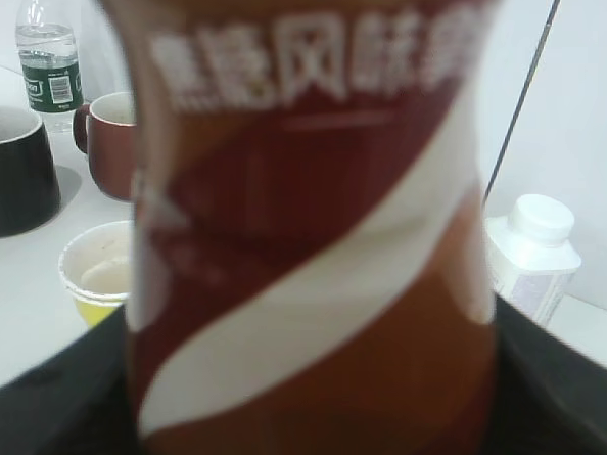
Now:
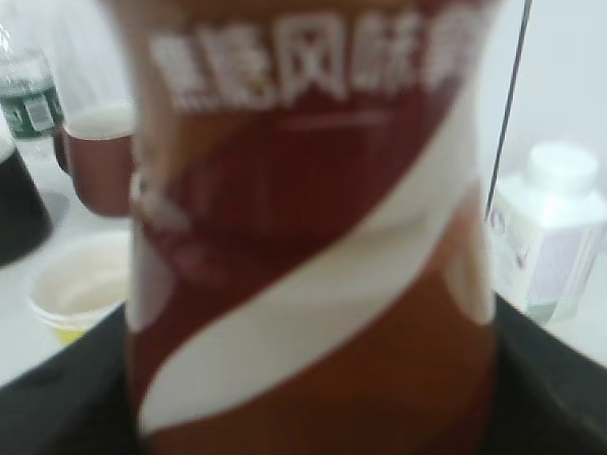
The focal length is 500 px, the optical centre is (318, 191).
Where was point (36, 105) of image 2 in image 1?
[58, 79]
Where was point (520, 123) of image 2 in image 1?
[510, 167]
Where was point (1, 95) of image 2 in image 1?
[25, 65]
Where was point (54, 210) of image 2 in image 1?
[65, 184]
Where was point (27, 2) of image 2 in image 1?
out of view
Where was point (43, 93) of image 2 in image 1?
[66, 69]
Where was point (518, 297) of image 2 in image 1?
hidden
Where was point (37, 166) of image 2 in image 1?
[53, 139]
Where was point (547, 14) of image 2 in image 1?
[548, 75]
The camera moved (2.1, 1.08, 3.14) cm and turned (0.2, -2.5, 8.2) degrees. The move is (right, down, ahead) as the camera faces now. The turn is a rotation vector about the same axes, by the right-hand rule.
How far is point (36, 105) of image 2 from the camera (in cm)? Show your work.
Same point in image 1: (58, 79)
Lens distortion: small
Without the rotation = (58, 79) rotated by (-0.2, 2.5, -8.2) degrees = (72, 119)
Shift in x = 72 − 36 = 36 px
Pixels from centre = 72 − 318 = -246 px
Depth = (focal length × move right − pixels from centre × move ahead) / shift = (500 × 2.1 − (-246) × 3.14) / 36 = (1050 − (-772.44)) / 36 = 1822.44 / 36 = 50.6 cm
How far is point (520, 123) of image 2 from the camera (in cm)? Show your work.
Same point in image 1: (510, 167)
Lens distortion: small
Without the rotation = (510, 167) rotated by (-0.2, 2.5, -8.2) degrees = (530, 139)
Shift in y = 139 − 123 = 16 px
Pixels from centre = 139 − 191 = -52 px
Depth = (focal length × move down − pixels from centre × move ahead) / shift = (500 × 1.08 − (-52) × 3.14) / 16 = (540 − (-163.28)) / 16 = 703.28 / 16 = 44.0 cm
